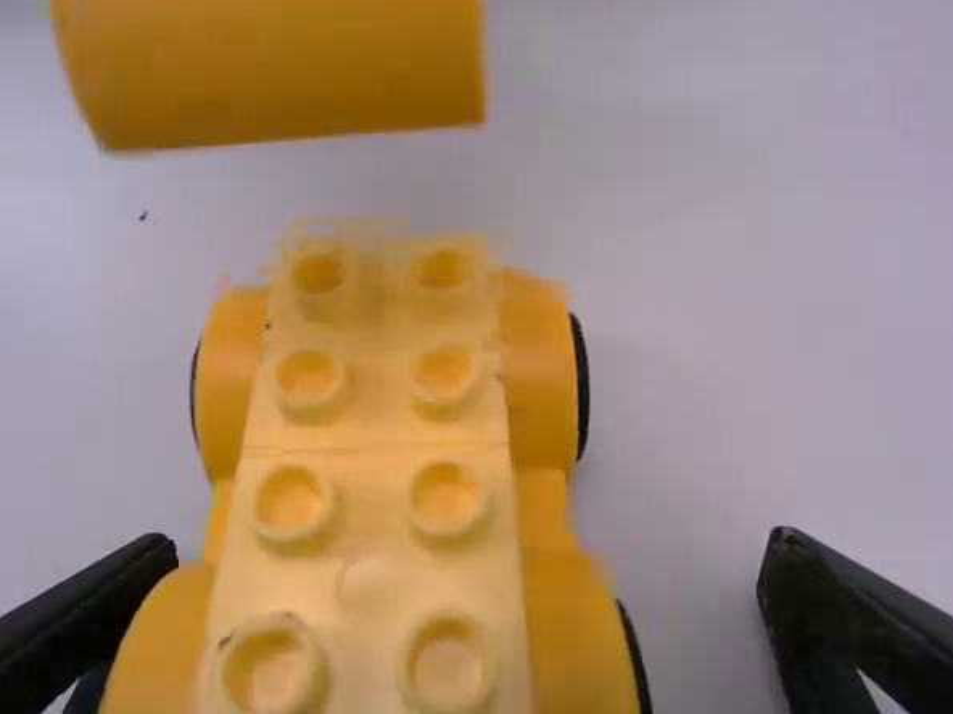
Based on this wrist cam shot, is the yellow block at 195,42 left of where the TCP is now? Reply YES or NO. YES.
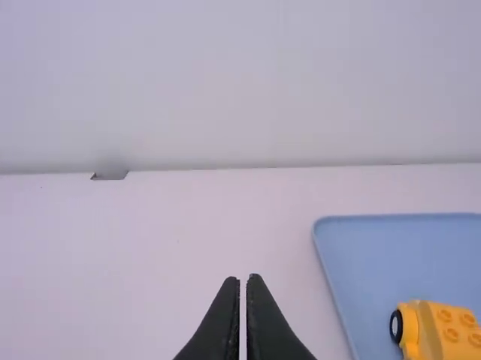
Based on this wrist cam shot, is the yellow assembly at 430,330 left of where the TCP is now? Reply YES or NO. NO.
